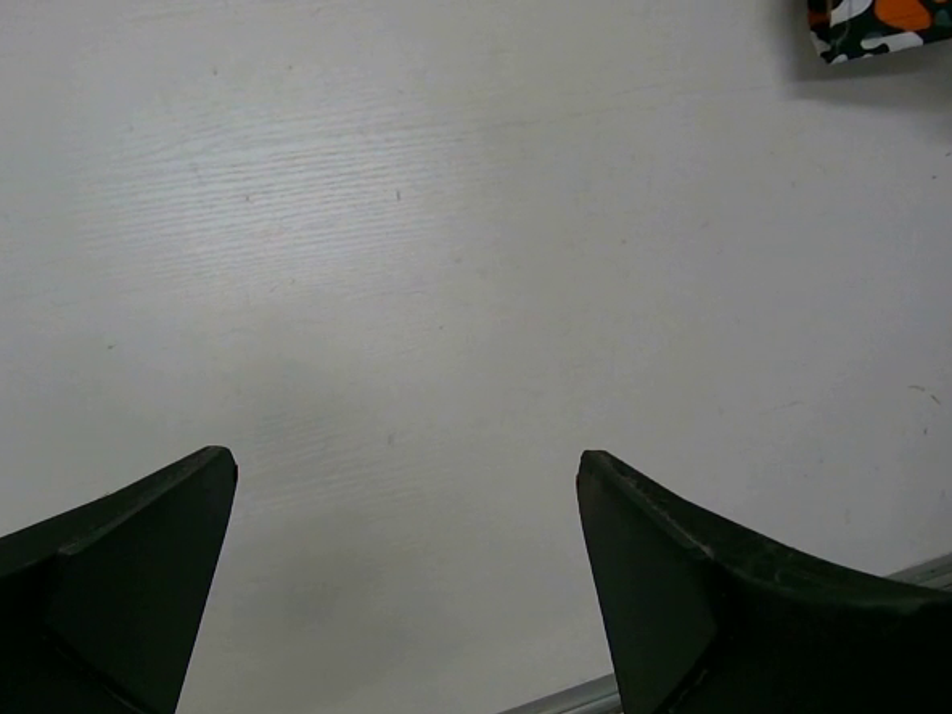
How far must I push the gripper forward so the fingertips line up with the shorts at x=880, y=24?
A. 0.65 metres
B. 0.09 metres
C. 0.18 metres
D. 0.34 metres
D. 0.34 metres
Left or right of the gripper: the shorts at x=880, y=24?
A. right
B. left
A. right
